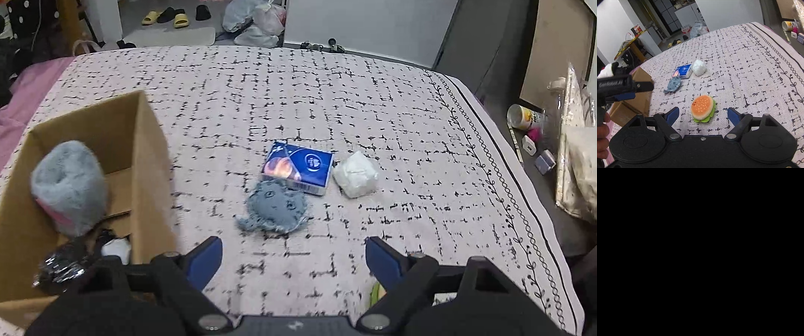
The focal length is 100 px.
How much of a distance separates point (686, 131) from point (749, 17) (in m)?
1.65

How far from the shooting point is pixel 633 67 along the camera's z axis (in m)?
1.28

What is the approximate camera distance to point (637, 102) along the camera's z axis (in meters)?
0.24

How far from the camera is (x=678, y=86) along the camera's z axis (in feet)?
0.97

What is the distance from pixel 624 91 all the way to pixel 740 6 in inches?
63.08

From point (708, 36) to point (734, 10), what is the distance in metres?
1.10

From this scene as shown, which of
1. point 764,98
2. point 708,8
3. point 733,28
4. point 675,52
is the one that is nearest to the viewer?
point 764,98

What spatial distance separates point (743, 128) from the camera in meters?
0.06

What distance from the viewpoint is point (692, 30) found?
1589 millimetres

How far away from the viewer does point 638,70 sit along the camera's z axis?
31.8 centimetres

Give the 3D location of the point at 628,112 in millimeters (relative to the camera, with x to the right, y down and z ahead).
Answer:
(-217, 79, 211)

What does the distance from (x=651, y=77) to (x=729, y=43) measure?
1.348 ft

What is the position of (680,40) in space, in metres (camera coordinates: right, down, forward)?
(-0.548, -1.080, 2.126)

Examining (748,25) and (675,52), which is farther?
(675,52)

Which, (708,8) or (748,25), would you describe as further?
(708,8)

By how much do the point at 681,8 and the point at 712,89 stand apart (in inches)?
107.81

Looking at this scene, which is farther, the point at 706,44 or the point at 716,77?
the point at 706,44

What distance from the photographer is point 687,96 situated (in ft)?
0.88

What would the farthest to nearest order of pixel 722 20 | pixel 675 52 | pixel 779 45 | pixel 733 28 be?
pixel 722 20, pixel 675 52, pixel 733 28, pixel 779 45

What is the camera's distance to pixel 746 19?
3.697ft

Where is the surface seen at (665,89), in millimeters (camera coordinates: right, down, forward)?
(-133, 17, 327)

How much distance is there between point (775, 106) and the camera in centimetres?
15.1

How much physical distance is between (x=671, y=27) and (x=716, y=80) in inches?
137.40
